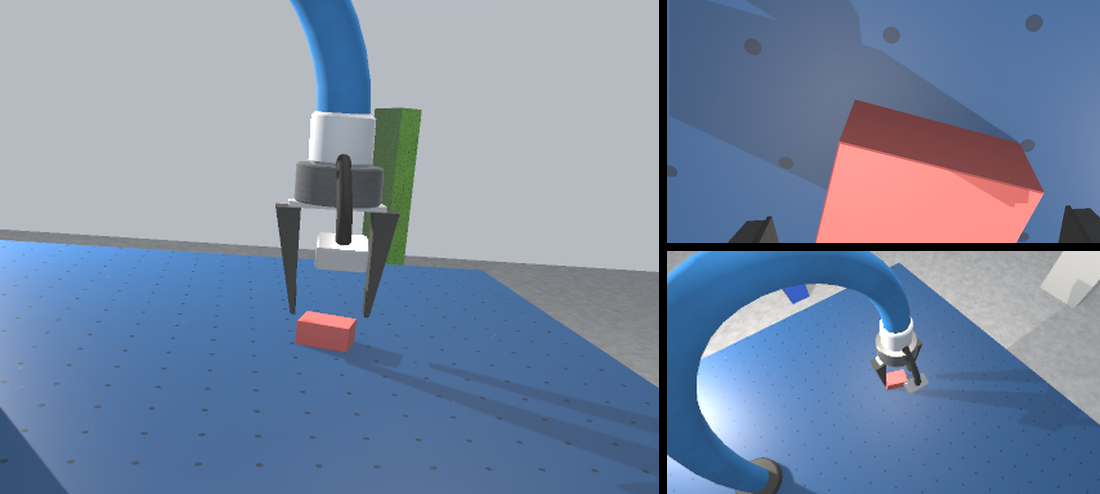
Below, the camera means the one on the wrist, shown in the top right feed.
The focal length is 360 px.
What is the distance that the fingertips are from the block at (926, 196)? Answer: I'd put it at 9 millimeters.
